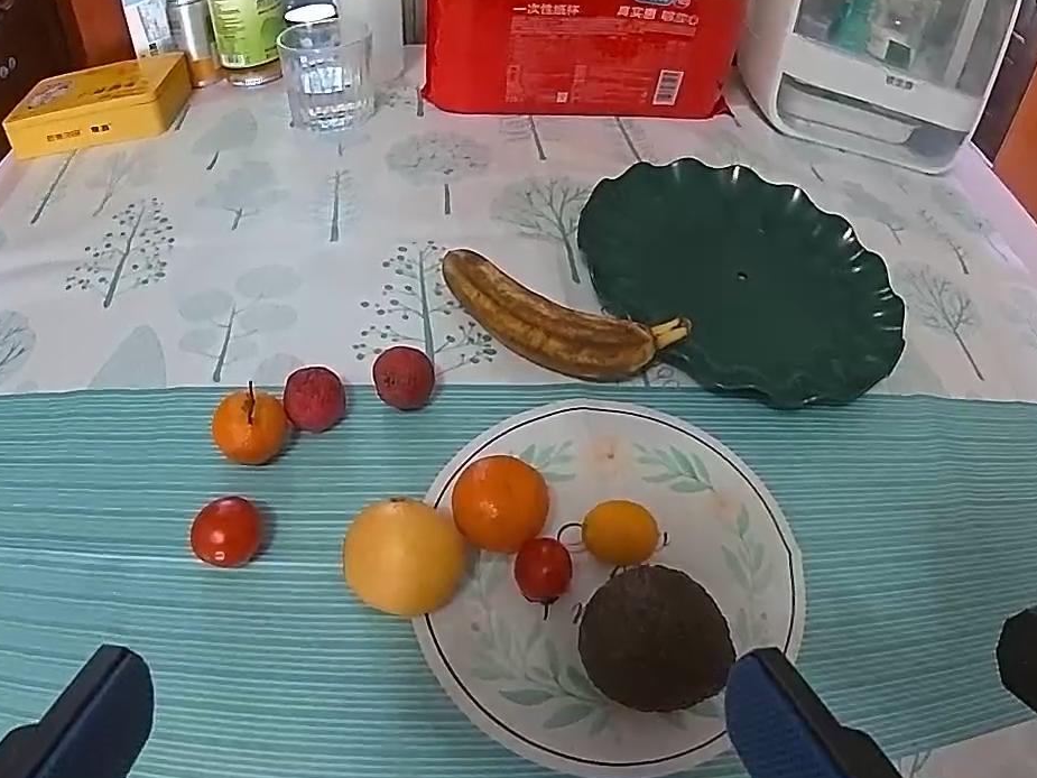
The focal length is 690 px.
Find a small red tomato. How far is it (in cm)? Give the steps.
Location: (225, 531)
Endpoints: (226, 497), (226, 566)
Apparent span = 566 - 497 = 69 px
Real span ~ 3.3 cm
Depth = focal length * real span / apparent span = 690 * 3.3 / 69 = 33.0 cm
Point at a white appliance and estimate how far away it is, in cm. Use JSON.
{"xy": [873, 40], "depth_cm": 45.8}
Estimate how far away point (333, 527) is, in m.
0.34
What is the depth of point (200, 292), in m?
0.44
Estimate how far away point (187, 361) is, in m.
0.41
